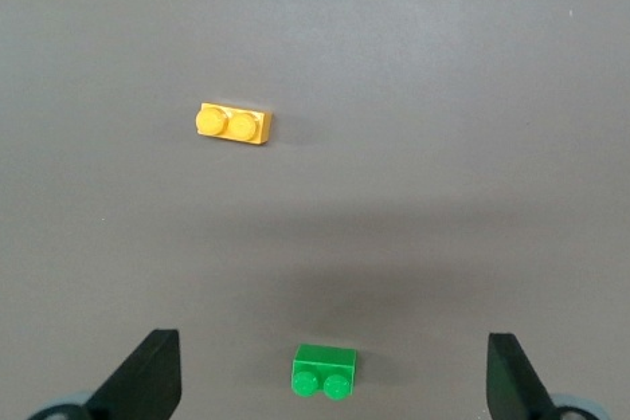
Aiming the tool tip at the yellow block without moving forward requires 13.0 centimeters to the left and 5.7 centimeters up.
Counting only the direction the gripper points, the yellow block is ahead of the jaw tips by 33.9 centimeters.
